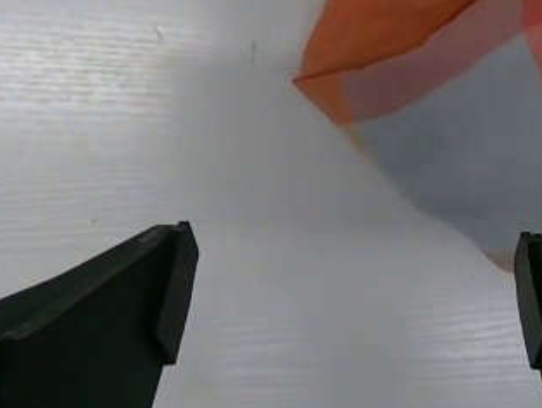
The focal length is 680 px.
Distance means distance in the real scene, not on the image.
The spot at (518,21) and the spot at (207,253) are twenty centimetres apart.
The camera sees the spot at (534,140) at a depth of thirty-five centimetres.
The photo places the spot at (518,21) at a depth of thirty-three centimetres.
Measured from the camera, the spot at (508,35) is thirty-three centimetres away.
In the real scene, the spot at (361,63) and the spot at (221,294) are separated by fourteen centimetres, point to point.
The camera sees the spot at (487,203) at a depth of thirty-five centimetres.
